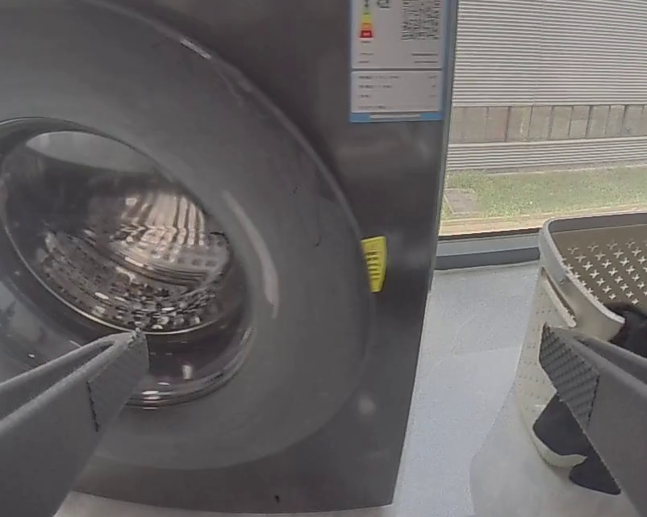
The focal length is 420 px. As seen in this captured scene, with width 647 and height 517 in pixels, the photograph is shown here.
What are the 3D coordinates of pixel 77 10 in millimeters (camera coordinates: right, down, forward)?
(-144, -131, 189)

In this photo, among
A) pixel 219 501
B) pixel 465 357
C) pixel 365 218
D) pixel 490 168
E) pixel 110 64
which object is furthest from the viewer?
pixel 490 168

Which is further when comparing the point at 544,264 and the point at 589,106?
the point at 589,106

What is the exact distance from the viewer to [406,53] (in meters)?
0.24

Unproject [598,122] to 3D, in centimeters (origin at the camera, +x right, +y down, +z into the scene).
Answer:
(75.3, -32.4, 96.6)

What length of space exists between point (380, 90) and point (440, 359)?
0.72m

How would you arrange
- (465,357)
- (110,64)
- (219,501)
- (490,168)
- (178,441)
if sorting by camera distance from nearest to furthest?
(110,64) < (178,441) < (219,501) < (465,357) < (490,168)

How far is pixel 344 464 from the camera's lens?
525 mm

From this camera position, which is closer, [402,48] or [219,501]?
[402,48]

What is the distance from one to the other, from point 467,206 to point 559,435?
67.6cm

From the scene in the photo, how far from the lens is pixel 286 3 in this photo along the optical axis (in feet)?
0.73

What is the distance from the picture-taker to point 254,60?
0.798 feet

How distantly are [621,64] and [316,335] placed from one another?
42.79 inches

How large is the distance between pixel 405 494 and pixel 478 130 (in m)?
0.79

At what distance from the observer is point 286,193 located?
0.860 ft

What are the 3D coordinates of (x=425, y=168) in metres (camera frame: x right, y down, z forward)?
(0.074, -0.063, 0.296)

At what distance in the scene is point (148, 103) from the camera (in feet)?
0.75

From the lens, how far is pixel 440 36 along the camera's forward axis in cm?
23.9

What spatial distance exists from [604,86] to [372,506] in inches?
42.33

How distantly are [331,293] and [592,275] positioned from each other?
59.4 cm

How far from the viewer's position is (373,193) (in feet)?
1.00

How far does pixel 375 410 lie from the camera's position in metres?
0.46

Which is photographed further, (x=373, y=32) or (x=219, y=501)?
(x=219, y=501)
